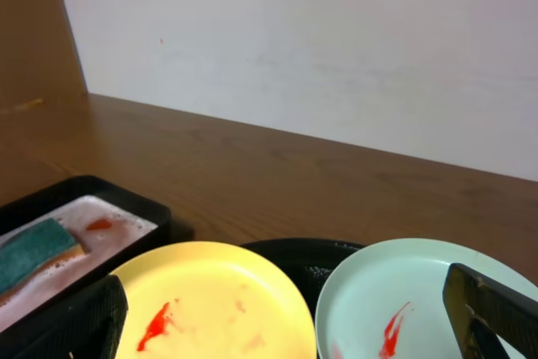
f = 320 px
Q: If I push the sponge seen at (44,244) from its left side, will it move away from the centre or toward the centre of the photo?
A: toward the centre
Q: Where would you grab the sponge seen at (44,244), its right or left side, to pull it in toward the middle of the image?
A: right
